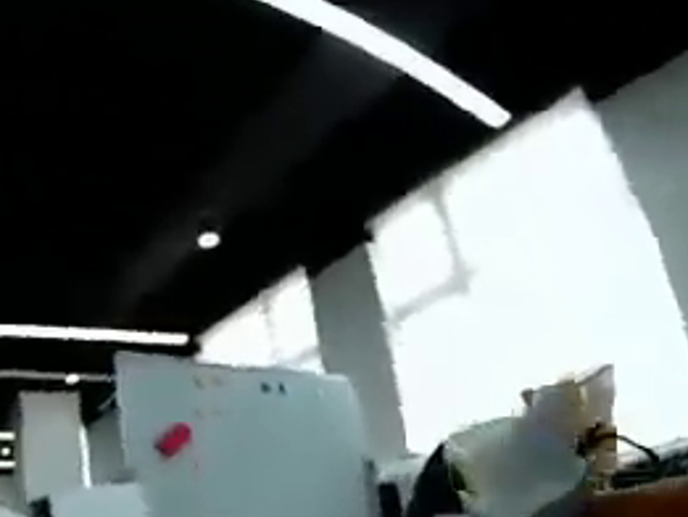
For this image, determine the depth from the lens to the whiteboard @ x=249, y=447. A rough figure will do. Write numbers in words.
five feet
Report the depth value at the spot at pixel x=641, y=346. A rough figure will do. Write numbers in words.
eight feet
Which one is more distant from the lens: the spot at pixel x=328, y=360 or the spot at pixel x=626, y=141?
the spot at pixel x=328, y=360
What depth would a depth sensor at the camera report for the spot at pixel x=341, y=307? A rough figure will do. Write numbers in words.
thirteen feet
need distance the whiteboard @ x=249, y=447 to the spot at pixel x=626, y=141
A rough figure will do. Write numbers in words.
eight feet
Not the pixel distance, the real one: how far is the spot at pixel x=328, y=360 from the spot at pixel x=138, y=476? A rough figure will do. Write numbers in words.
nine feet
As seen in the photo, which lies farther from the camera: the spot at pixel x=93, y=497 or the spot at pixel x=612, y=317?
the spot at pixel x=612, y=317
